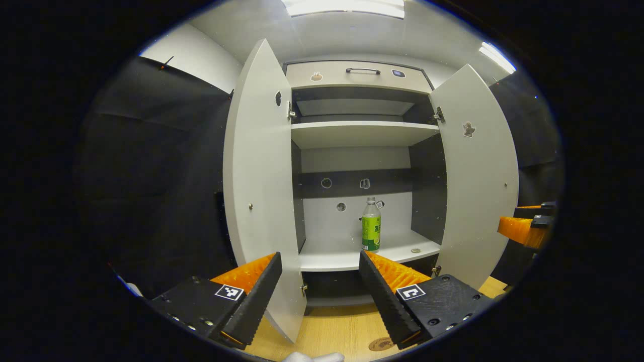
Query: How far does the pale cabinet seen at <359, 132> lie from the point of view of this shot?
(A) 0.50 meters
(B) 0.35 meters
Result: A
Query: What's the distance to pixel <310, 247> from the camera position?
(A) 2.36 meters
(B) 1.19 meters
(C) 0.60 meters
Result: C
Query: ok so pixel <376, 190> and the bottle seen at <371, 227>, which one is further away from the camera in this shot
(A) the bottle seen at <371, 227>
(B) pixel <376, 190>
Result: B
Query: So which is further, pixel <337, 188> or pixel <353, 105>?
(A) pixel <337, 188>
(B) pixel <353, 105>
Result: A
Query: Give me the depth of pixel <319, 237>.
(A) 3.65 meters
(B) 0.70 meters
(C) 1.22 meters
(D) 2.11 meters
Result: B
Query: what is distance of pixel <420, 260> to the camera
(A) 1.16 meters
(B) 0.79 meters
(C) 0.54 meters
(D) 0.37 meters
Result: C
